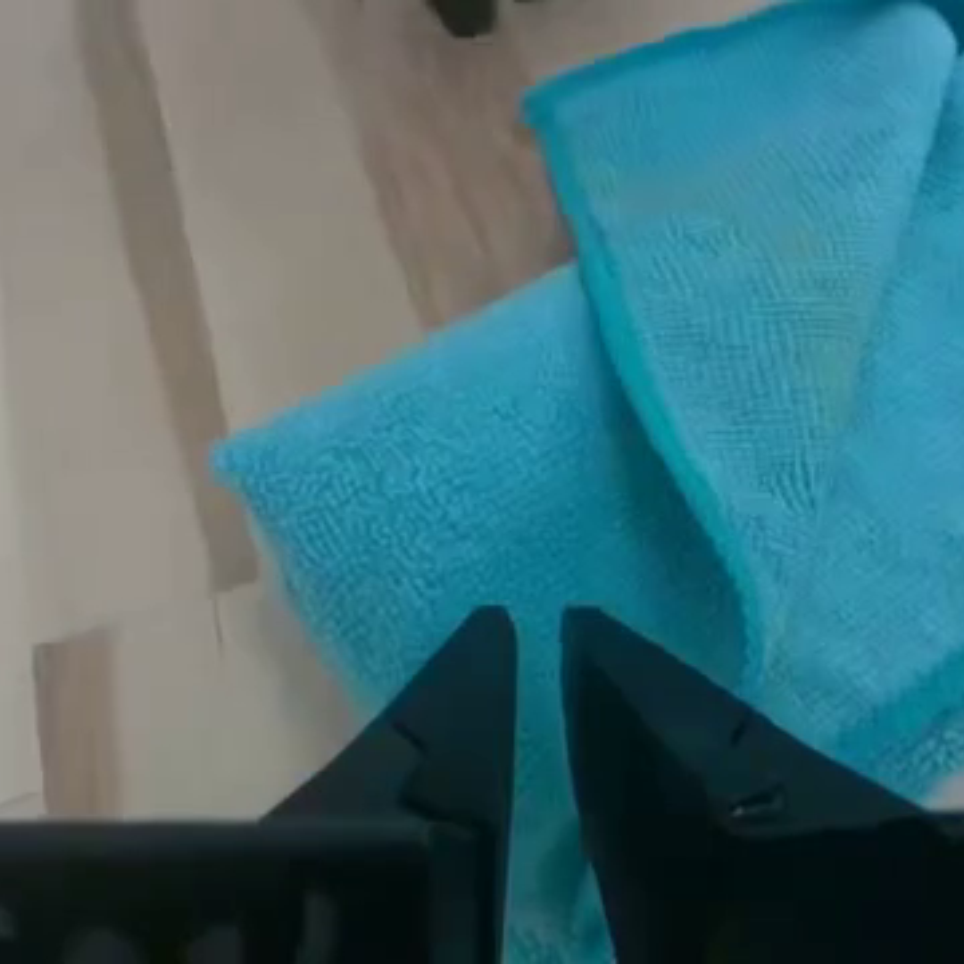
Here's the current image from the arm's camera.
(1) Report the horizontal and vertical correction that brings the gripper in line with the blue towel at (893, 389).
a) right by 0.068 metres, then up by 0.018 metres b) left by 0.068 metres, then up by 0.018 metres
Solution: a)
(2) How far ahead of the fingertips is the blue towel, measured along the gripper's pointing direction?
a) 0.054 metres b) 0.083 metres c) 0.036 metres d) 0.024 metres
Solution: a)
